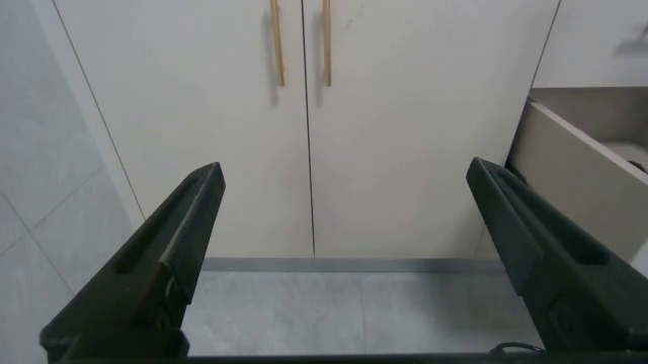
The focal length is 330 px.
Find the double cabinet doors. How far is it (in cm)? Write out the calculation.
Location: (304, 121)
Endpoints: (107, 128), (514, 128)
Apparent size = 514 - 107 = 407 px
True size: about 80.6 cm
Distance = focal length * true size / apparent size = 330 * 80.6 / 407 = 65.4 cm
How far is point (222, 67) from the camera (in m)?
0.582
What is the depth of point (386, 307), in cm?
88.8
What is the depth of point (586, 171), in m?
0.505
